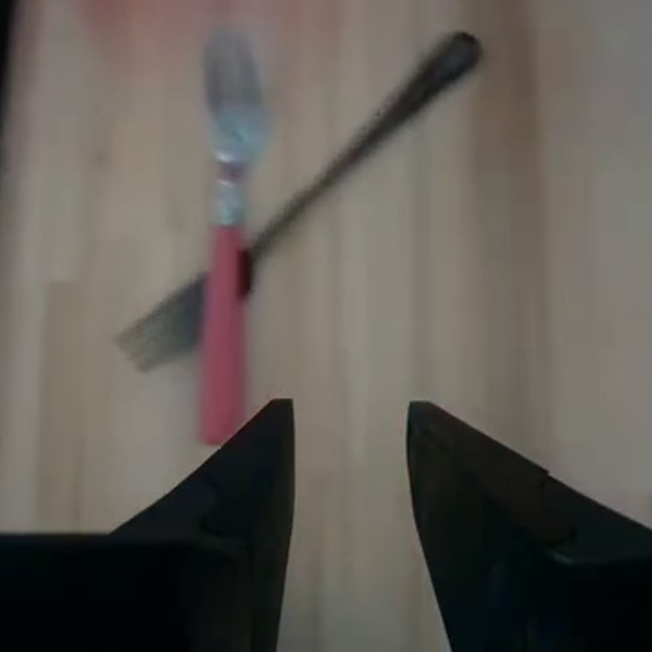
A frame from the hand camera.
Give the up/down error between the gripper's forward axis and the dark fork near [408, 100], measured in the wrist camera view. In metres, please. No need to be exact.
up by 0.06
how far sideways is the red-handled fork near [221, 292] from the tool tip
In metres, please. No need to be exact.
left by 0.05
How far apart sideways are the gripper tips and the dark fork near [408, 100], and in what direction (metres)? No need to be exact.
right by 0.03
How far is it, along the gripper's heading, from the fingertips to the dark fork near [408, 100] (metres)? No need to be exact.
0.19
How far away does the red-handled fork near [221, 292] sit from the point where this was shot (metres)? No need to be exact.
0.26
